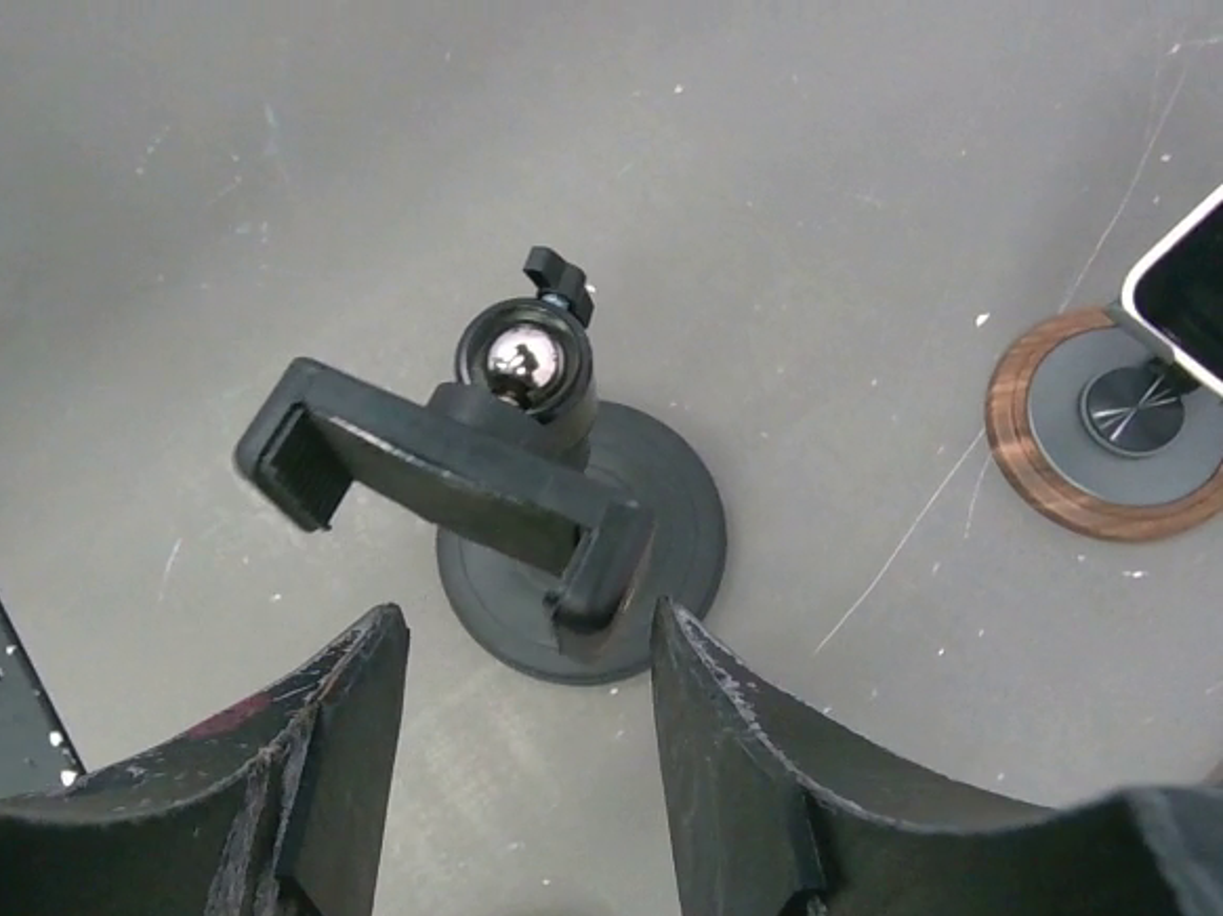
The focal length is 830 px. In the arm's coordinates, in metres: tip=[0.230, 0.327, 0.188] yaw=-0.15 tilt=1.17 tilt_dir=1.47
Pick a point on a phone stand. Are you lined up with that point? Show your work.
Phone stand: pixel (576, 513)
Going straight down, the gripper lands at: (582, 693)
Offset right in the image ≈ 0.010 m
Offset up in the image ≈ 0.015 m
Image right, in the arm's axes = (cos(yaw), sin(yaw)) = (cos(-0.15), sin(-0.15)) = (0.989, -0.149)
Image up, in the arm's axes = (-sin(yaw), cos(yaw)) = (0.149, 0.989)
Move = offset right × image right + offset up × image up = 0.010 × (0.989, -0.149) + 0.015 × (0.149, 0.989) = (0.012, 0.013) m
Target = tip + move = (0.230, 0.327) + (0.012, 0.013) = (0.242, 0.340) m
Distance to move = √(0.012² + 0.013²) = 0.018 m
Lined up (within 0.02 m)? 0.018 < 0.02, so yes
